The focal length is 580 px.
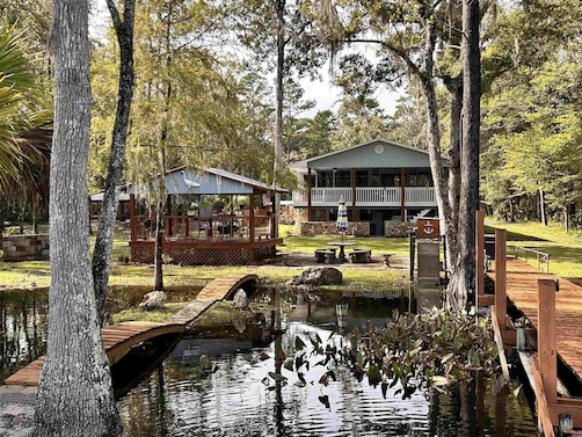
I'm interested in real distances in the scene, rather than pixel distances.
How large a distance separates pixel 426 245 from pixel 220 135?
6202 millimetres

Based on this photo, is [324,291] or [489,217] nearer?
[324,291]

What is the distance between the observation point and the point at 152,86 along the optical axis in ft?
47.8

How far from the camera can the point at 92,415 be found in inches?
216

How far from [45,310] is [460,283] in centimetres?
876

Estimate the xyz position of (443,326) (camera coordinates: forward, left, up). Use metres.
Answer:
(9.49, -2.51, -1.77)

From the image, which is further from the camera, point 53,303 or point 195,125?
point 195,125

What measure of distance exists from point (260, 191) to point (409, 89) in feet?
21.9

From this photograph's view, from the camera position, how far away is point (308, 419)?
6596 millimetres

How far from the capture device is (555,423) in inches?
200

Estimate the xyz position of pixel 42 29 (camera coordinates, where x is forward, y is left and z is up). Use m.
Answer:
(16.45, 6.84, 5.21)

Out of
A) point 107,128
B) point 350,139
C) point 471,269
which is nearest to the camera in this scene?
point 471,269

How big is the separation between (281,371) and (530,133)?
2035 cm

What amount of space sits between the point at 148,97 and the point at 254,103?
3198mm

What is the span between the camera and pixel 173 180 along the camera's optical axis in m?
19.6

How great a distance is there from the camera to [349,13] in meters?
15.0

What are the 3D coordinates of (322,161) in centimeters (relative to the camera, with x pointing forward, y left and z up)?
(3158, -174, 308)

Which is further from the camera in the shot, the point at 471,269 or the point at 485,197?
the point at 485,197

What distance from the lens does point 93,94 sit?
14.7 m

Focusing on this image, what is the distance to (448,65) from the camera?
21138 millimetres

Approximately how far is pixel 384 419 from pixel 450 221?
8370mm

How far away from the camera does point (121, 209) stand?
40720 millimetres

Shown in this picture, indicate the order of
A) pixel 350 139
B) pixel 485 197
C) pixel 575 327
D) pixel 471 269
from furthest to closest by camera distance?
1. pixel 350 139
2. pixel 485 197
3. pixel 471 269
4. pixel 575 327
